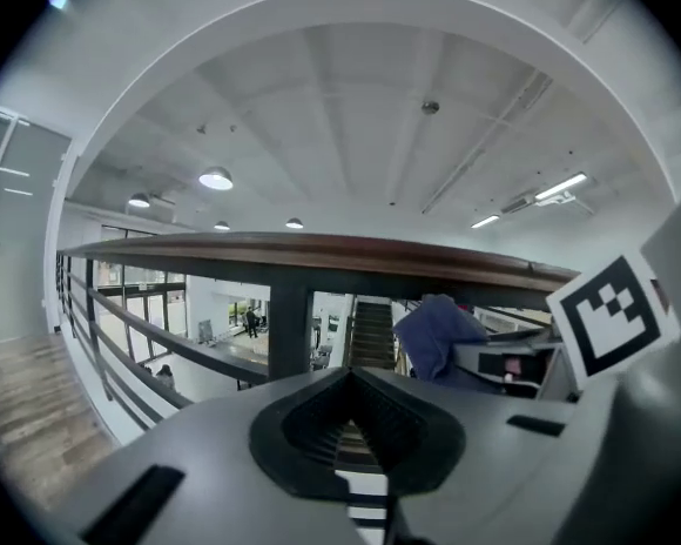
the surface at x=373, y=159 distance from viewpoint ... 3.78 m.
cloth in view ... 1.
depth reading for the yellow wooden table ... No yellow wooden table visible.
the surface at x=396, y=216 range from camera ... 6.17 m.
